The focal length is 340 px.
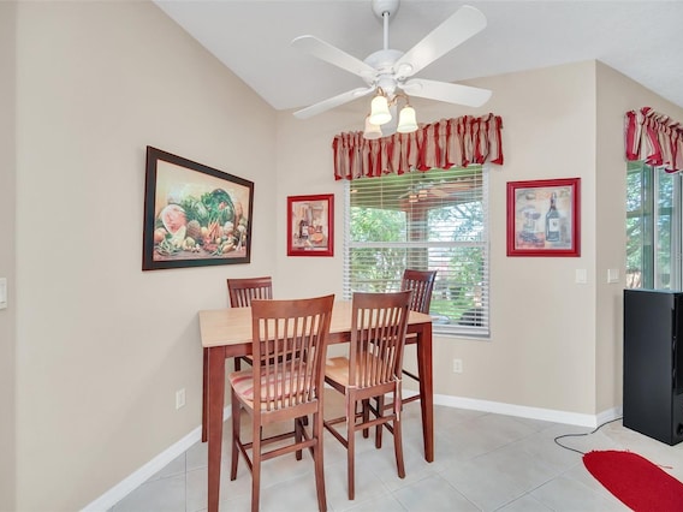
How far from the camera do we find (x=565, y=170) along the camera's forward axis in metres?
2.65

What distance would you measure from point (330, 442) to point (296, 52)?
9.13 feet

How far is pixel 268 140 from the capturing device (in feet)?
10.9

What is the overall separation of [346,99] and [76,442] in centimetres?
228

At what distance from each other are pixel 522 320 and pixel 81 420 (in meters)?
2.96

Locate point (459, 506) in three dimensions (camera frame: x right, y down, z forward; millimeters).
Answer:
(608, 1290, 1770)

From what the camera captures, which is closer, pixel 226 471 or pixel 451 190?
pixel 226 471

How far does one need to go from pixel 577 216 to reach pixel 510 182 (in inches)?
21.4

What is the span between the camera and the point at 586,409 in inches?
103

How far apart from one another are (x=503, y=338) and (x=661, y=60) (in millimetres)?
2397

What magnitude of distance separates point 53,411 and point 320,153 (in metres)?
2.76

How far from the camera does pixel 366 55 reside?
2.44m

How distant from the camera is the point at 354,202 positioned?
3.33 metres

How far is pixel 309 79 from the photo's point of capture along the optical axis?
9.37 ft

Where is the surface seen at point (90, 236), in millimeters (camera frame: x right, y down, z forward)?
(-1230, -98, 1636)

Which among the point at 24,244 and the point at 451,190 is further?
the point at 451,190

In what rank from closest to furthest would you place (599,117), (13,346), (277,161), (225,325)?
(13,346) → (225,325) → (599,117) → (277,161)

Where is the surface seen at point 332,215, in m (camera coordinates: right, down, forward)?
(-0.09, -0.40, 3.34)

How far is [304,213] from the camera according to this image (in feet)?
11.2

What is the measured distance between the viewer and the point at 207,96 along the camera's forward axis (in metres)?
2.47

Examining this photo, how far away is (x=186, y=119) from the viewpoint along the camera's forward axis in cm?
227

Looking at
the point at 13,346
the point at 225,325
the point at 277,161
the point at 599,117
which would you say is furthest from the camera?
the point at 277,161
